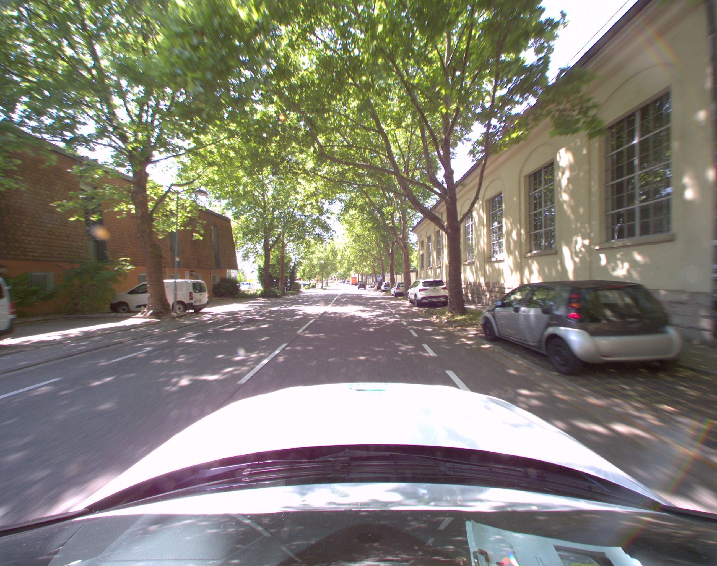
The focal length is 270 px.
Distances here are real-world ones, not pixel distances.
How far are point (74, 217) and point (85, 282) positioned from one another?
350 centimetres

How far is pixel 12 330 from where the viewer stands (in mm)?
7075

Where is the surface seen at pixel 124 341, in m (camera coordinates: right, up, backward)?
(-6.70, -1.66, -7.51)

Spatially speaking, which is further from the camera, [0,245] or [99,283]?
[99,283]

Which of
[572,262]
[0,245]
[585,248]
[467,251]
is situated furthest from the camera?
[467,251]

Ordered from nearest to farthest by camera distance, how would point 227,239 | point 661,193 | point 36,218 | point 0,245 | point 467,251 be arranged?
point 661,193, point 0,245, point 36,218, point 467,251, point 227,239

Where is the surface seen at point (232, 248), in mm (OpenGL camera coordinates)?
(-13838, 3432, -28310)

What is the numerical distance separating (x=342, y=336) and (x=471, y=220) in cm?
1373

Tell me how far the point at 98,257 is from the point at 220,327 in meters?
10.7

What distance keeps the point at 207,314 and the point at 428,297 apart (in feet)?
39.2

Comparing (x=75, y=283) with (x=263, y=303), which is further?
(x=263, y=303)

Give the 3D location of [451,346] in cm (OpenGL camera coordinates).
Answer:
(205, -150, -630)

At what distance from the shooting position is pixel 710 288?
16.9ft

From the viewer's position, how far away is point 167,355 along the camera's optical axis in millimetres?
5858

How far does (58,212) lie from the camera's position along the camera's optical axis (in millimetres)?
12275

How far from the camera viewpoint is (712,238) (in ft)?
16.9

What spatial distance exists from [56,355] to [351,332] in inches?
272

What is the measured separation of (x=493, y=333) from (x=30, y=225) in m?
18.0

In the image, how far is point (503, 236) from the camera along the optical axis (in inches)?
515

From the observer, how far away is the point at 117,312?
43.9 feet

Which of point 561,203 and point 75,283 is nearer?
point 561,203

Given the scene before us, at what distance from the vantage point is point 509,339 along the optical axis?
19.4ft

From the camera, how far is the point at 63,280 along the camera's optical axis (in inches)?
512
